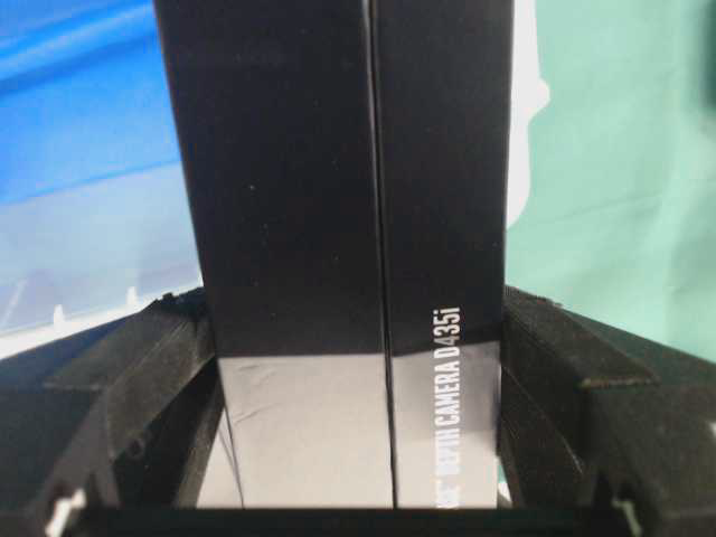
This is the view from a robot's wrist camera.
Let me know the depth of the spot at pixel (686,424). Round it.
0.09 m
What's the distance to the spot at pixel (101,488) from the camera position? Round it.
0.10 m
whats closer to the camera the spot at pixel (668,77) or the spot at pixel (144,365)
The spot at pixel (144,365)
